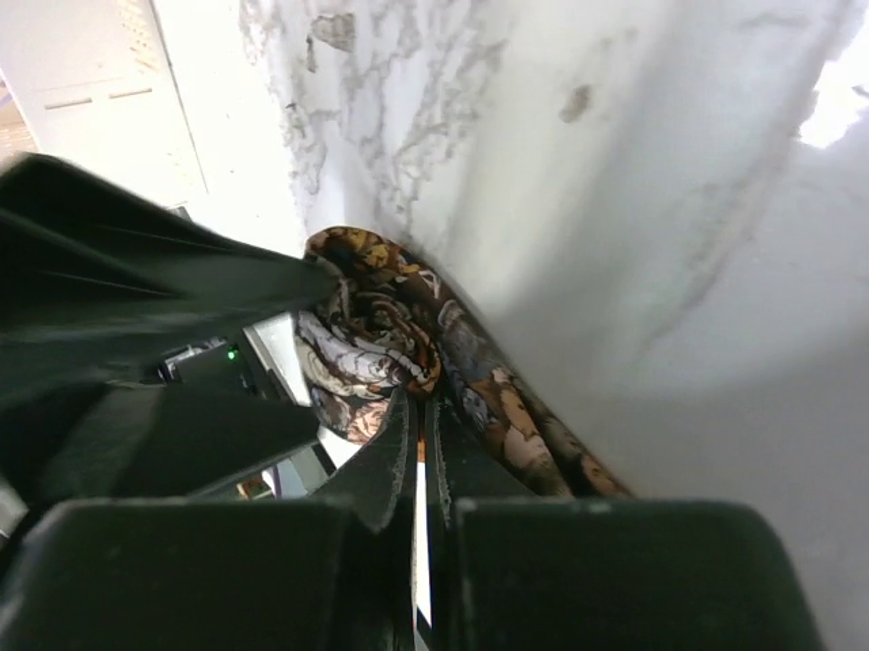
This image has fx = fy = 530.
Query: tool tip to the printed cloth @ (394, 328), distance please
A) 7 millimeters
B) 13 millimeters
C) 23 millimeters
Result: C)
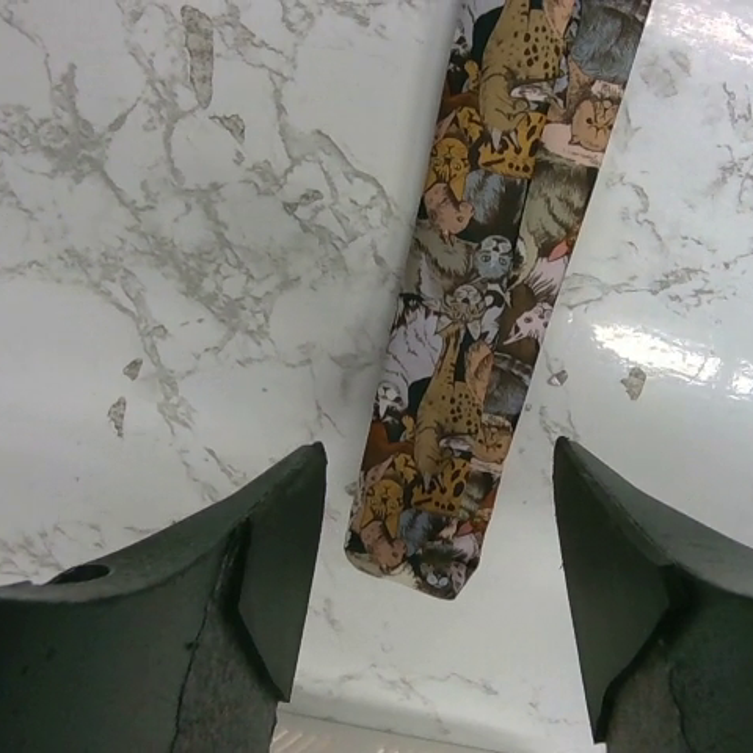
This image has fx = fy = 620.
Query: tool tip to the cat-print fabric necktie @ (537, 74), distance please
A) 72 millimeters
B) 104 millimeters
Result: B)
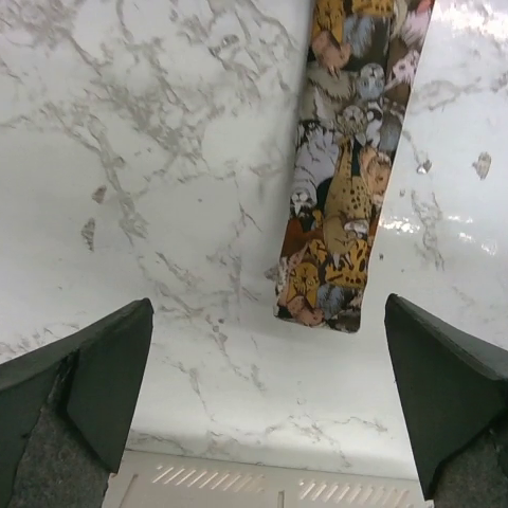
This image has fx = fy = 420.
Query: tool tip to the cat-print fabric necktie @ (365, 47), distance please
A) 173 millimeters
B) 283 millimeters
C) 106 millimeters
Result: C)
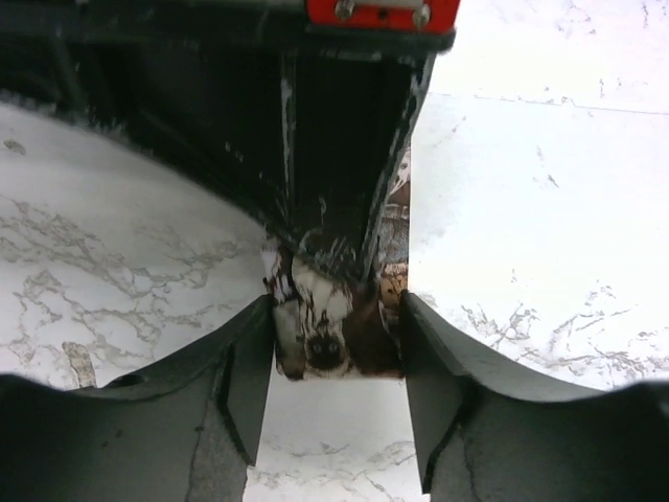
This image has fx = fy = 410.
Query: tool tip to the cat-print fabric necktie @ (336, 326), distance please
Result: 20 millimeters.
